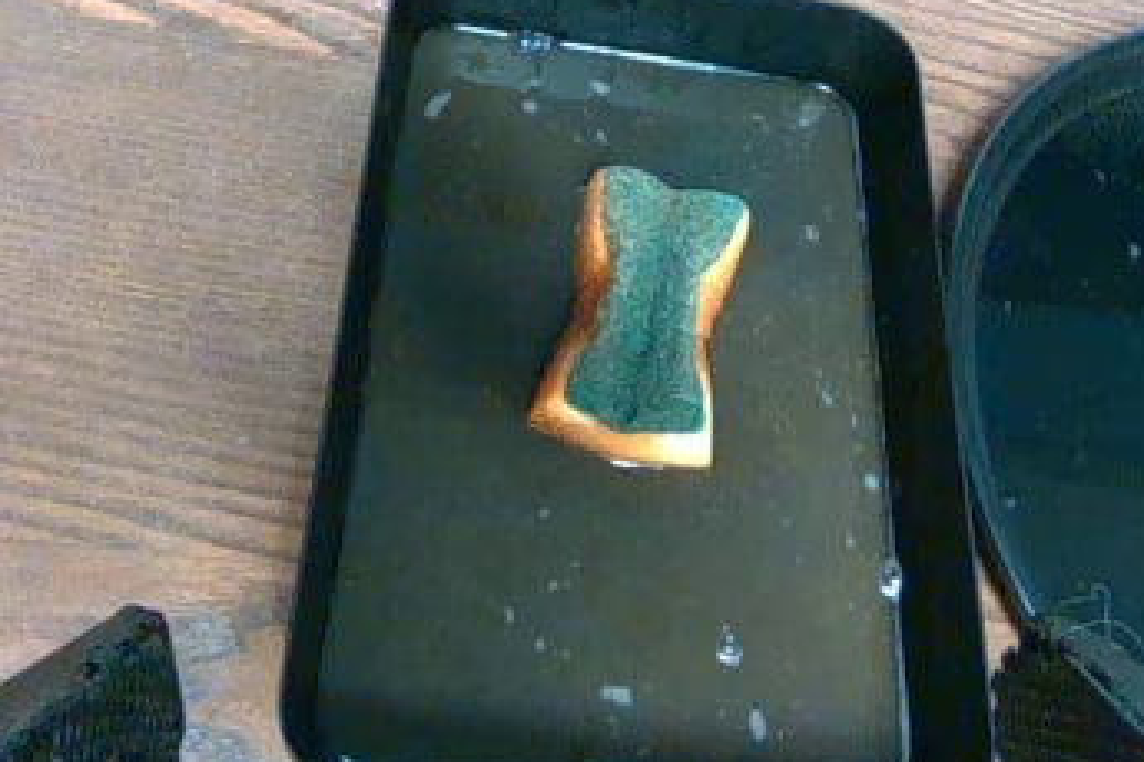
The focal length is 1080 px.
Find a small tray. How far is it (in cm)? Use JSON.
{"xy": [601, 637], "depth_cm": 31.2}
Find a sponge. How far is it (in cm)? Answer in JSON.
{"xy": [625, 402], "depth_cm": 31.8}
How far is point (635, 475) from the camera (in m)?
0.335
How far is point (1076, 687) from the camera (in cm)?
8.2
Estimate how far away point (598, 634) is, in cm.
31.2
